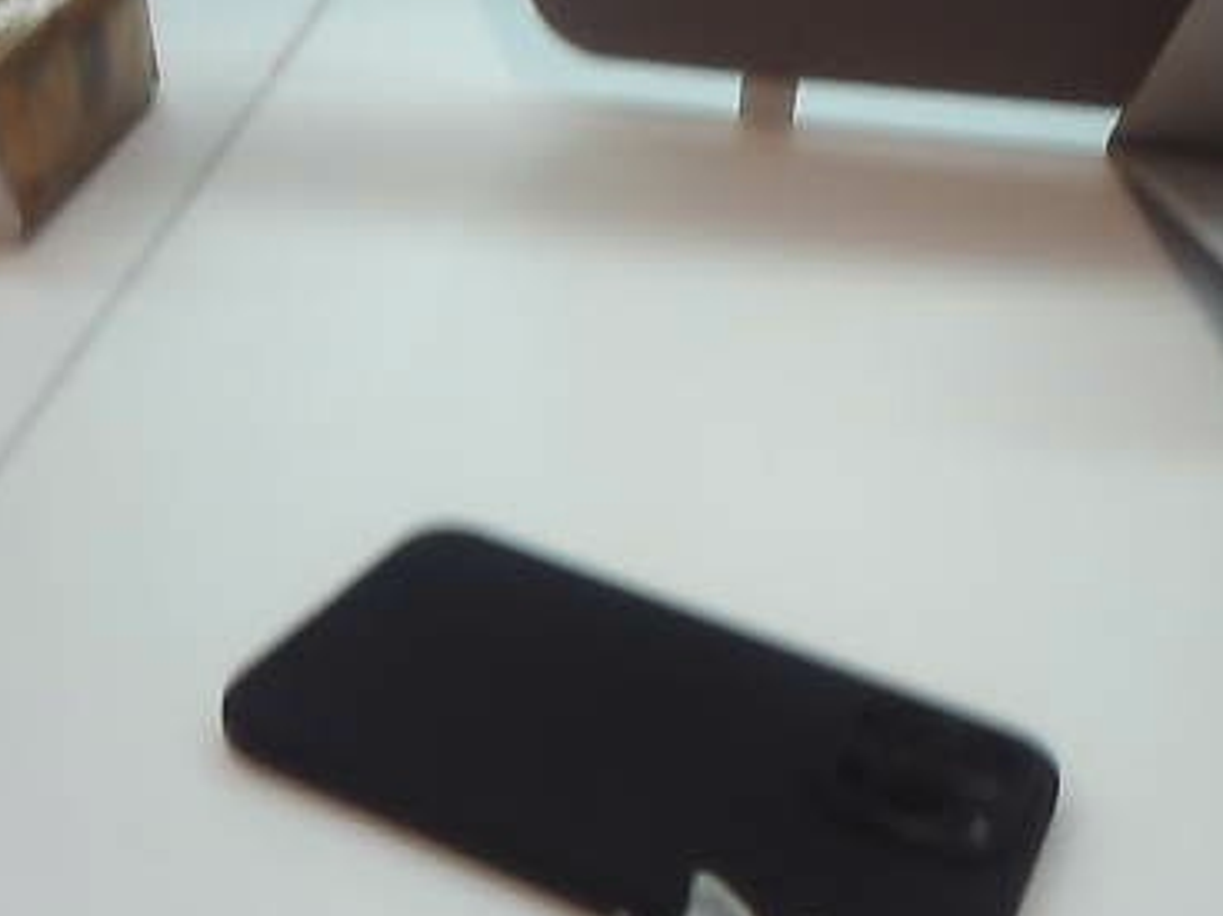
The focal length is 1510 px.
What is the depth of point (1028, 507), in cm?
41.7
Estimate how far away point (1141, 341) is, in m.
0.510
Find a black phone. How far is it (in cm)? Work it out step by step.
Location: (608, 747)
Edge pixels: (291, 636), (1014, 910)
Apparent size = √((1014 - 291)² + (910 - 636)²) = 773 px
Actual size ≈ 16.0 cm
Distance from the camera = focal length × actual size / apparent size = 1510 × 16.0 / 773 = 31.3 cm
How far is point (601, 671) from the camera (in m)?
0.324
